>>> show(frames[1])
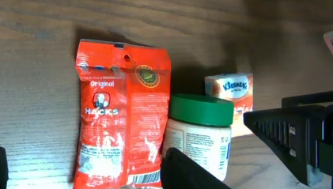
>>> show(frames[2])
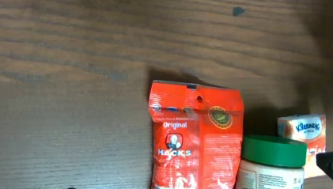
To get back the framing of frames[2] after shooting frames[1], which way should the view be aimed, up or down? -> up
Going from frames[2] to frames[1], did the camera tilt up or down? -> down
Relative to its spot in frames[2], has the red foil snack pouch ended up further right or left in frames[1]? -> left
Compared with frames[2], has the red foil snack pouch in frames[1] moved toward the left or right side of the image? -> left
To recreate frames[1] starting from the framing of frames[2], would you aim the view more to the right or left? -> right
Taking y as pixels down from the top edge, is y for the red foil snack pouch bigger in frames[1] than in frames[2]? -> no
